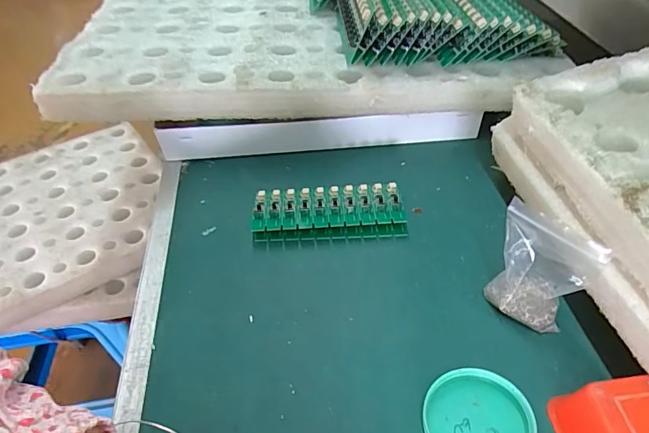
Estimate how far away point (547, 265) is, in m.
0.293
